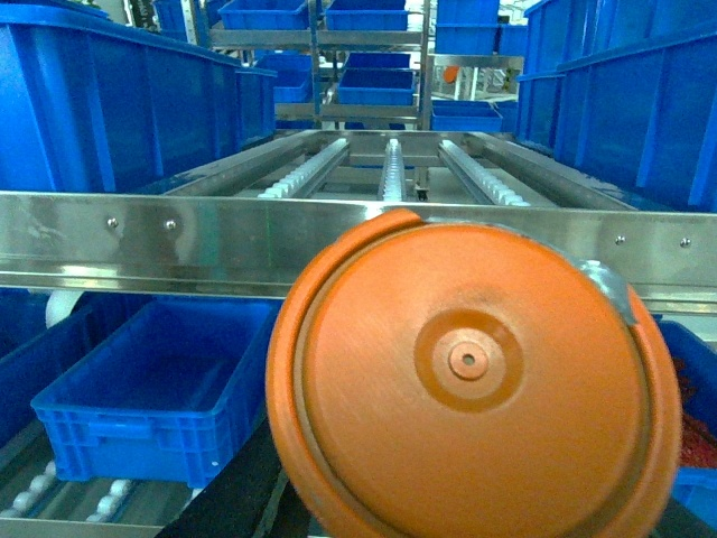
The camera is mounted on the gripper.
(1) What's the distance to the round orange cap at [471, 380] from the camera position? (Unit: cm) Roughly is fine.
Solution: 7
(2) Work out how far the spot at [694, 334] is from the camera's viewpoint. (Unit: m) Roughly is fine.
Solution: 0.96
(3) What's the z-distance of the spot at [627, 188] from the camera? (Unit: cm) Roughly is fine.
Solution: 53
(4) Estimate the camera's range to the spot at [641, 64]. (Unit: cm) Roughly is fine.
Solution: 50
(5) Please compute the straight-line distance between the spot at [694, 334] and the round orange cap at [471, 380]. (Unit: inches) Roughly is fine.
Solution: 45
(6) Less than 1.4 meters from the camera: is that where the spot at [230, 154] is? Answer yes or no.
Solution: Yes
